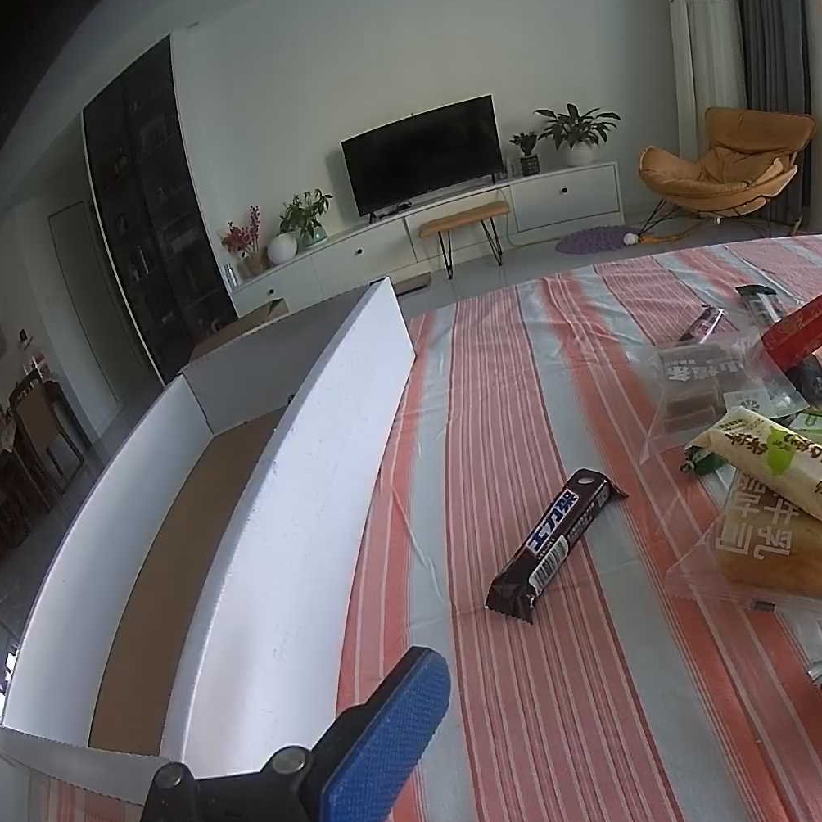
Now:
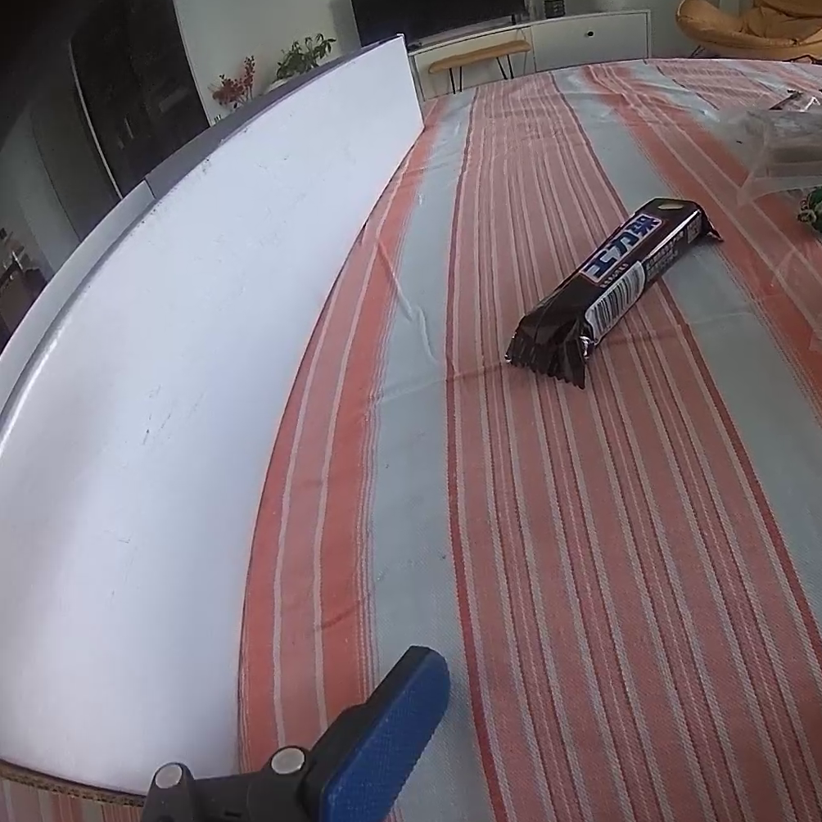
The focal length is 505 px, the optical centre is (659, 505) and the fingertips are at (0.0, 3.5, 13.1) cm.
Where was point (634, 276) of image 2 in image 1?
[559, 547]
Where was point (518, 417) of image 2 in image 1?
[496, 644]
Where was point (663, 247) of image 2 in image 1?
[578, 519]
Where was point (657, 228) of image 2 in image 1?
[575, 504]
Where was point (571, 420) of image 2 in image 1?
[526, 646]
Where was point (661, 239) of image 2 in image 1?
[577, 513]
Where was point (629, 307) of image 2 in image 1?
[560, 564]
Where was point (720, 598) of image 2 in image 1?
[606, 747]
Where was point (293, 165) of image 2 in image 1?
[326, 447]
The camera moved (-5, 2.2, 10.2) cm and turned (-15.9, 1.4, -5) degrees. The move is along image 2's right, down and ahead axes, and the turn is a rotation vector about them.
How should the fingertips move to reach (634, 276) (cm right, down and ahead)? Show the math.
Match in image 1: (559, 547)
Lens distortion: too large to triangulate
Depth ≈ 15.8 cm
Right of the camera ≈ -0.9 cm
Down from the camera ≈ -7.7 cm
Offset = (right, down, depth) - fingertips = (-0.9, -7.7, 15.8) - (0.0, 3.5, 13.1) = (-0.9, -11.2, 2.7) cm
Between the fingers? no
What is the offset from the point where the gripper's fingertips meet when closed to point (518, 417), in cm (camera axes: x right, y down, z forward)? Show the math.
Match in image 1: (496, 644)
Lens distortion: too large to triangulate
Depth ≈ 14.8 cm
Right of the camera ≈ -4.3 cm
Down from the camera ≈ -2.7 cm
Offset = (right, down, depth) - fingertips = (-4.3, -2.7, 14.8) - (0.0, 3.5, 13.1) = (-4.3, -6.2, 1.7) cm
Between the fingers? no
